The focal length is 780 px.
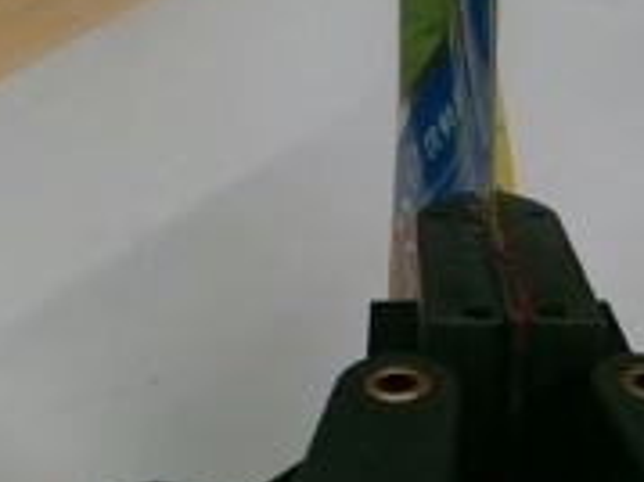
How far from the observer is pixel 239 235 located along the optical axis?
1.146 ft

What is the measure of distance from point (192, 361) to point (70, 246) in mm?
79

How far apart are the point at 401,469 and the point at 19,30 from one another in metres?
0.443

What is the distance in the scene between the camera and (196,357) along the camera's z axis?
32.0 centimetres

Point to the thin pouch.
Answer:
[451,12]

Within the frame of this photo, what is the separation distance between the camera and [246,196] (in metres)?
0.361

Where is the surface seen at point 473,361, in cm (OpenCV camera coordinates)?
(1.6, 1.3, 8.1)

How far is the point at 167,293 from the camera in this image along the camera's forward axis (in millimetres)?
335

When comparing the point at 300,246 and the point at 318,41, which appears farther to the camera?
the point at 318,41

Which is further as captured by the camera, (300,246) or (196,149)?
(196,149)

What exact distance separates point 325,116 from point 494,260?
297 millimetres

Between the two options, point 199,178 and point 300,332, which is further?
point 199,178

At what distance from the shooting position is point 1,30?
0.448 metres

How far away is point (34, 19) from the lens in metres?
0.451

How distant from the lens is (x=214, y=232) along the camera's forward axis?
351mm

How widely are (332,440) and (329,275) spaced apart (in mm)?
271

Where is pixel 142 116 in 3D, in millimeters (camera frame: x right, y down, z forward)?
(-86, -60, 387)

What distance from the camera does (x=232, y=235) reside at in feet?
1.147
